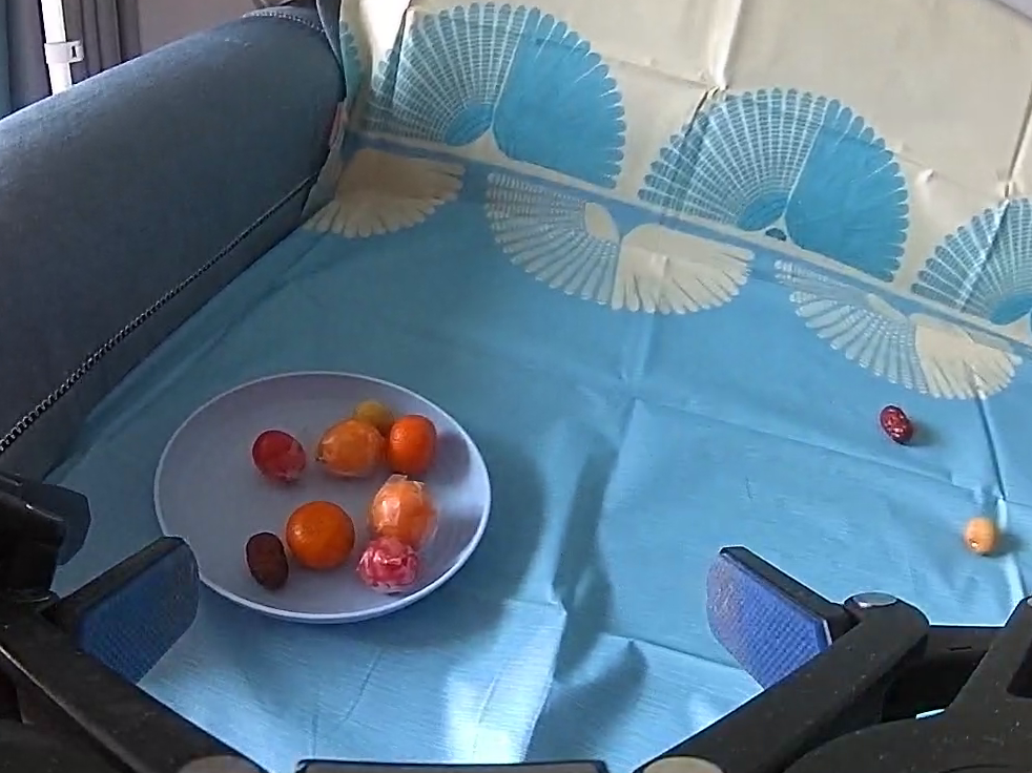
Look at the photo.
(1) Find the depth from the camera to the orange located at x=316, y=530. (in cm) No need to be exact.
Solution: The camera is 41 centimetres from the orange located at x=316, y=530.
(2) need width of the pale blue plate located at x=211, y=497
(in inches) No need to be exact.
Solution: It measures about 8 inches.
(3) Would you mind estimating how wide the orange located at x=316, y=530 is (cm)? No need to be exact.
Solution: Probably around 4 centimetres.
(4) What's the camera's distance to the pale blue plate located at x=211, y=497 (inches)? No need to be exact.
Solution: That's 17 inches.
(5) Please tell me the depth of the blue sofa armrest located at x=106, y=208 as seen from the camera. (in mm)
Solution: 488 millimetres from the camera.
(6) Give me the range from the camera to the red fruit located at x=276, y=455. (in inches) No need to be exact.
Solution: Looks like 18 inches.
